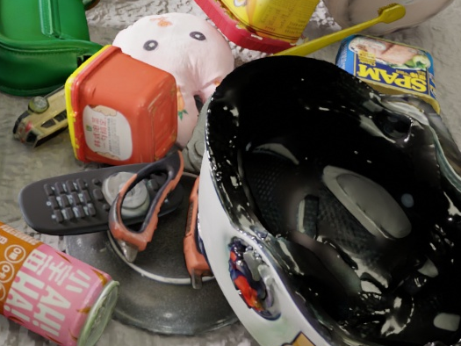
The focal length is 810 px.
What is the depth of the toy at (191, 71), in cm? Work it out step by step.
Edge pixels: (119, 31), (190, 138)
True span parallel to the image plane ≈ 12.3 cm
Span in the image = √((190 - 119)² + (138 - 31)²) = 128 px
Depth = focal length · true span / span in the image = 810 · 12.3 / 128 = 77.8 cm
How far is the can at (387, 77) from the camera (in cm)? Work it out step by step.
Edge pixels: (339, 47), (434, 83)
True span parallel to the image plane ≈ 10.2 cm
Span in the image = √((434 - 339)² + (83 - 47)²) = 102 px
Depth = focal length · true span / span in the image = 810 · 10.2 / 102 = 81.0 cm
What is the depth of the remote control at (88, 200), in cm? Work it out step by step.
Edge pixels: (20, 208), (185, 191)
True span parallel to the image plane ≈ 12.9 cm
Span in the image = √((185 - 20)² + (208 - 191)²) = 166 px
Depth = focal length · true span / span in the image = 810 · 12.9 / 166 = 62.9 cm
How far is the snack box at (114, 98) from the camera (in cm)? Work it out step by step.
Edge pixels: (113, 45), (113, 165)
True span parallel to the image plane ≈ 10.2 cm
Span in the image = 165 - 45 = 120 px
Depth = focal length · true span / span in the image = 810 · 10.2 / 120 = 68.8 cm
